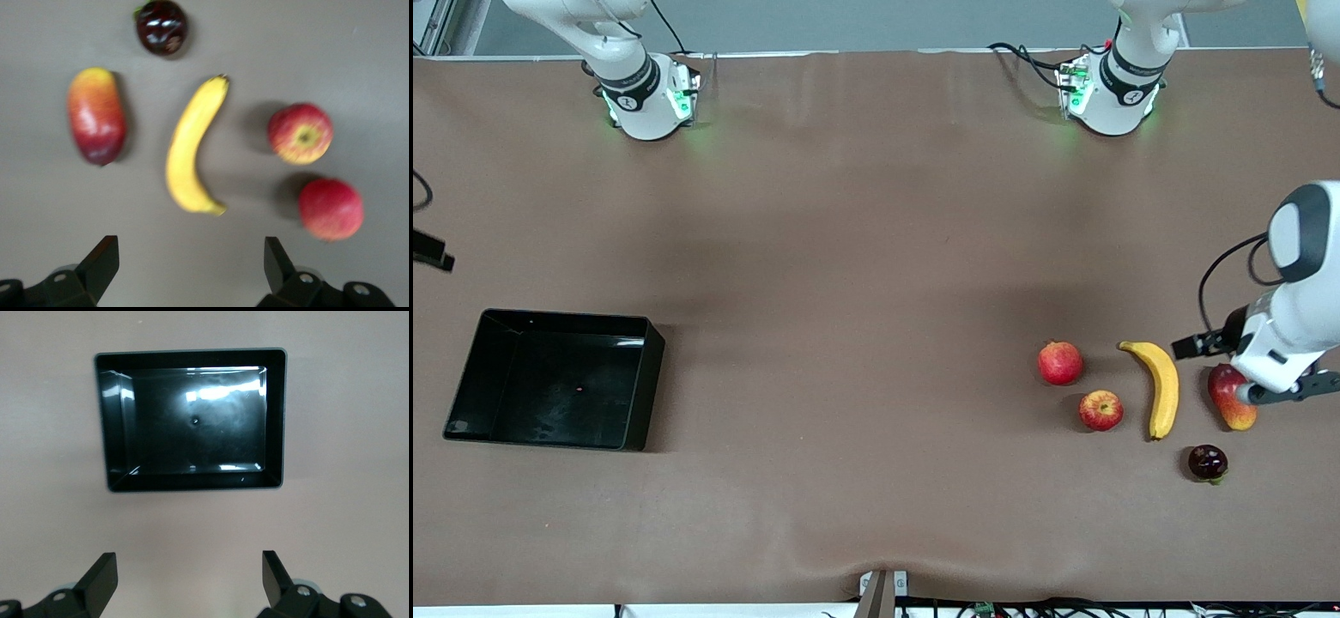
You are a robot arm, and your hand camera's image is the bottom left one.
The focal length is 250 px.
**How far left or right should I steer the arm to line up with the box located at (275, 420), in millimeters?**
149 right

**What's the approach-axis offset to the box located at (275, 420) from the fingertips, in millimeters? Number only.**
328

